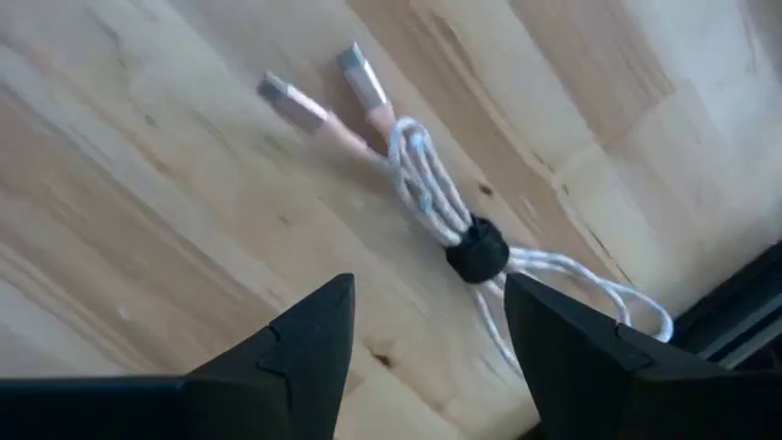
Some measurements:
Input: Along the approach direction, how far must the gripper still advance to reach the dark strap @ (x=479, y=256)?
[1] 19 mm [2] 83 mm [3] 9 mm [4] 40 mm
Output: 4
